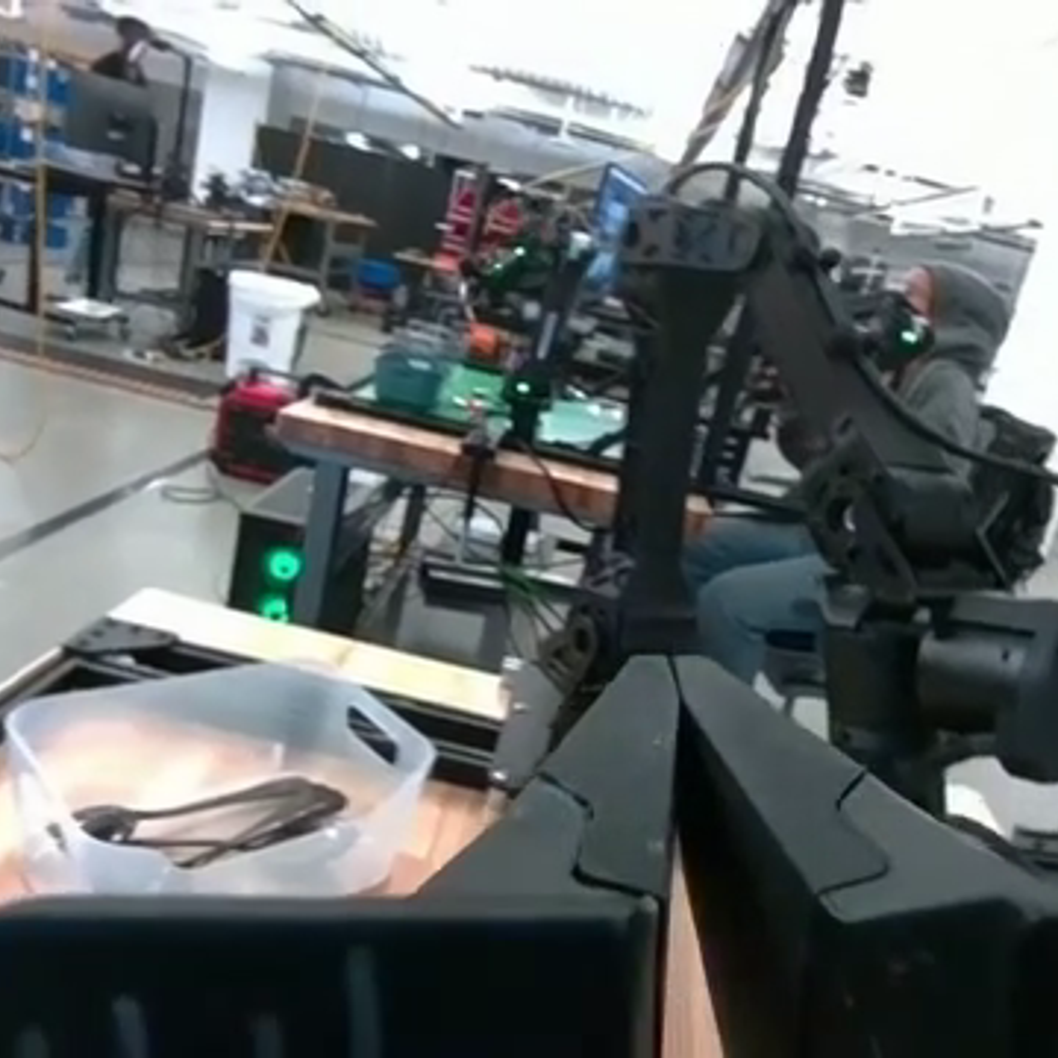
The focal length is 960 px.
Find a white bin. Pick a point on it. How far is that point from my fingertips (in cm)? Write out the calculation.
Where the fingertips would meet: at (676, 702), depth: about 11.0 cm
White bin: at (271, 304), depth: about 474.3 cm
Ahead = object depth - fingertip depth = 474.3 - 11.0 = 463.3 cm
Right of the fingertips: about -158.8 cm
Down from the fingertips: about -117.9 cm
Total distance = sqrt(ahead^2 + right^2 + down^2) = sqrt(463.3^2 + (-158.8)^2 + (-117.9)^2) = 503.8 cm
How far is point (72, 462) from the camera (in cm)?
359.4
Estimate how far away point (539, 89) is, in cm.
451.7
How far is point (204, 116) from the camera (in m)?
4.889
